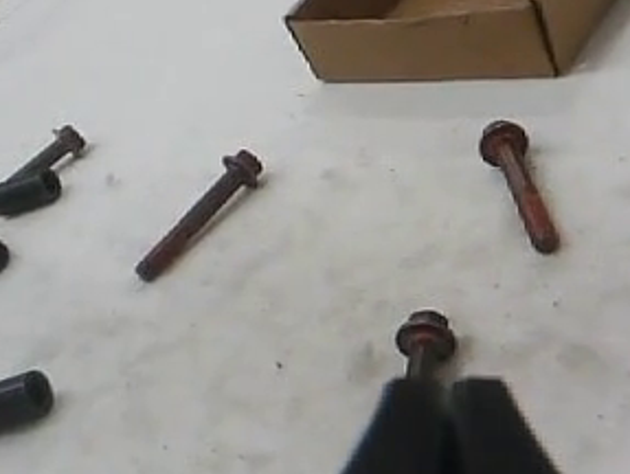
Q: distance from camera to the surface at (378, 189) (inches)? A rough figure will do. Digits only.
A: 18
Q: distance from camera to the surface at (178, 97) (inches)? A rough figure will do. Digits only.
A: 25
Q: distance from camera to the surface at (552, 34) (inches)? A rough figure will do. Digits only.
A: 18
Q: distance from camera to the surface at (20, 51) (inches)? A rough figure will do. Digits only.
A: 32
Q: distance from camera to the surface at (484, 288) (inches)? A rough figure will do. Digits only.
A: 15
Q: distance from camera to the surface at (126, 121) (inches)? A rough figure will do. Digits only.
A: 25
